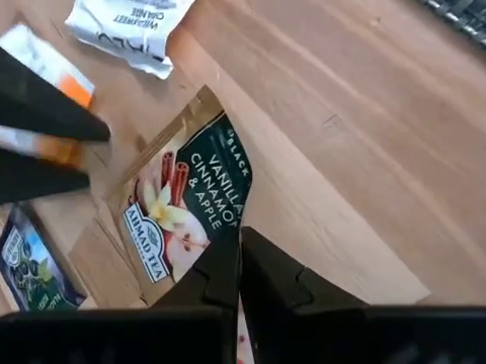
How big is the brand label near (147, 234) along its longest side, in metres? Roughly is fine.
0.03 m
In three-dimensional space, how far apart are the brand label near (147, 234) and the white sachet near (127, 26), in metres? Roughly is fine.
0.08 m
